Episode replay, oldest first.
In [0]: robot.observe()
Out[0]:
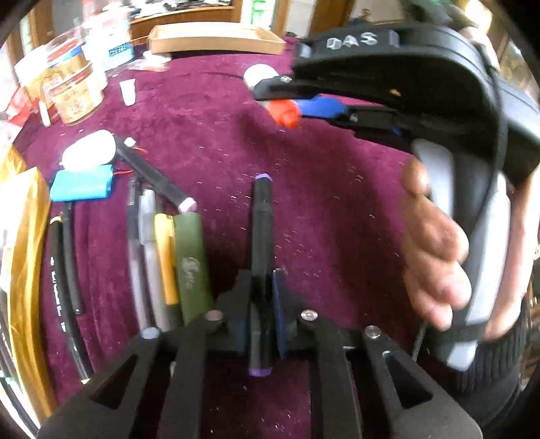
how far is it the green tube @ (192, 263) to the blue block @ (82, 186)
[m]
About 0.126 meters apart.

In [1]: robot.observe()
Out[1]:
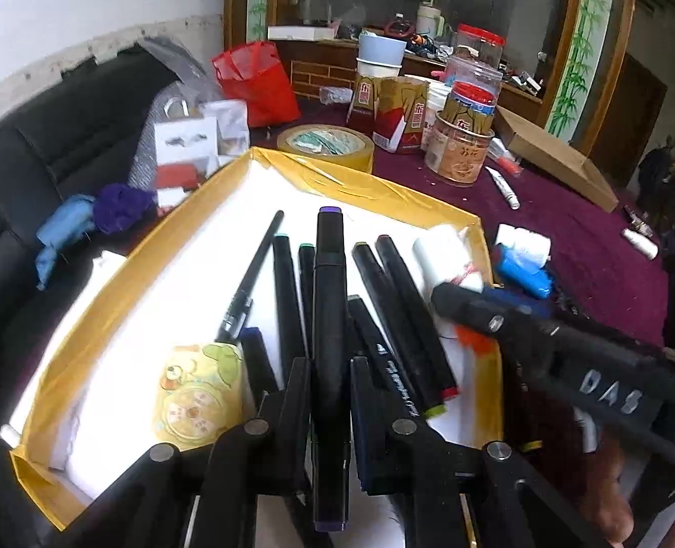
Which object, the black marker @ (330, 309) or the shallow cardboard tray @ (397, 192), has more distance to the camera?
The more distant is the shallow cardboard tray.

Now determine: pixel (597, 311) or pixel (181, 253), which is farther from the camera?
Pixel (597, 311), it's more distant.

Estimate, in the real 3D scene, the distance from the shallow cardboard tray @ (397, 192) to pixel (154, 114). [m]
About 1.058 meters.

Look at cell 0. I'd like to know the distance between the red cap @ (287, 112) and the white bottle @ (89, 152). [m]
Approximately 0.177 meters.

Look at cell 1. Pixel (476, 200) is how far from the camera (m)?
It's 0.373 meters away.

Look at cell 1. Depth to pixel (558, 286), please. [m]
Roughly 0.269 meters.

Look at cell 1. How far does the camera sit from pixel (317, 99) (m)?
Its depth is about 1.245 meters.

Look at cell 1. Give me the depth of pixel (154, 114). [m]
I'd say 0.875 meters.

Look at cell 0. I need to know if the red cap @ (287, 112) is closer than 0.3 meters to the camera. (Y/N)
Y

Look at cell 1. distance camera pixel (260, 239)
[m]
About 0.242 meters.

